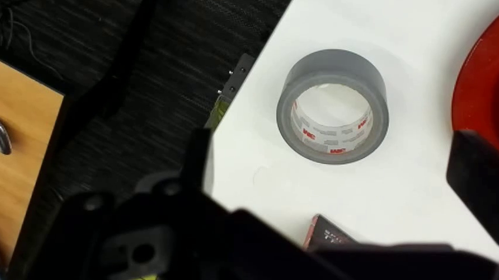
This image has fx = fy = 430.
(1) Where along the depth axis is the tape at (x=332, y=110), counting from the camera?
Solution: I'd say 44.8 centimeters.
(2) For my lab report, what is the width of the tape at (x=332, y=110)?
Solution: Looks like 9.9 centimeters.
